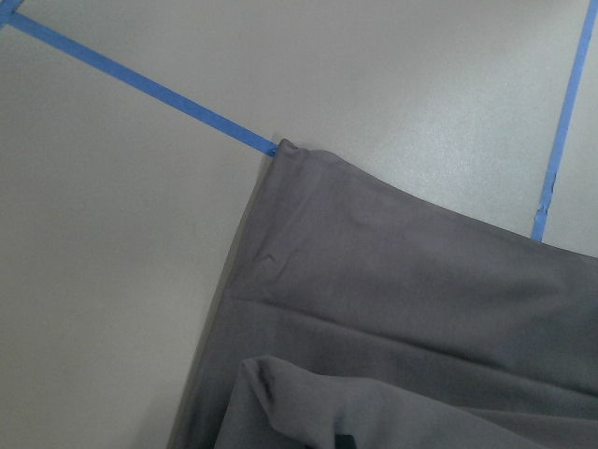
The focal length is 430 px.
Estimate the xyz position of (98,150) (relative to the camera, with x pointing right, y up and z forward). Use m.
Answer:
(-0.126, 0.048, 0.272)

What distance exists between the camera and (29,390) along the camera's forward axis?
9.34 inches

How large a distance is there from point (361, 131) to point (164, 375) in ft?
0.684

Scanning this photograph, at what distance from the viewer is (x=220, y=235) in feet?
0.913

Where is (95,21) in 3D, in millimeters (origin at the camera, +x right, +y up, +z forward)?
(-136, 137, 288)

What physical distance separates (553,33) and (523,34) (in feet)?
0.107

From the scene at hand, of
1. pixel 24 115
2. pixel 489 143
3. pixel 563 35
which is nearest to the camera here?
pixel 24 115

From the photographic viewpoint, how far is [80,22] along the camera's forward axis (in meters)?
0.286

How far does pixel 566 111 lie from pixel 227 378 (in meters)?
0.343

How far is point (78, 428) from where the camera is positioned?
239 mm

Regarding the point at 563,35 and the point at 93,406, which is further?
the point at 563,35

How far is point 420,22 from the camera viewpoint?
0.348 meters

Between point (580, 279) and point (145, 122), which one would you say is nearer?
point (145, 122)

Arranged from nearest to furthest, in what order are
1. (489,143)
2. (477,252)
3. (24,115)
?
1. (24,115)
2. (477,252)
3. (489,143)

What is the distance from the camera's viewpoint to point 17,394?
236mm

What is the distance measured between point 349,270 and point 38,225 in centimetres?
19.3

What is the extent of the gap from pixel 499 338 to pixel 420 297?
64 mm

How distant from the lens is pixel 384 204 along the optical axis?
30.6cm

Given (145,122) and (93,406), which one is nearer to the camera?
(93,406)

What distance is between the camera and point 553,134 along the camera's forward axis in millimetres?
355

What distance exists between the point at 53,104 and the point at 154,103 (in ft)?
0.198

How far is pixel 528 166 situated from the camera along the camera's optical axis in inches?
13.49

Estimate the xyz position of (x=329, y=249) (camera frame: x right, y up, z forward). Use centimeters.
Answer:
(2.0, -1.5, 29.0)
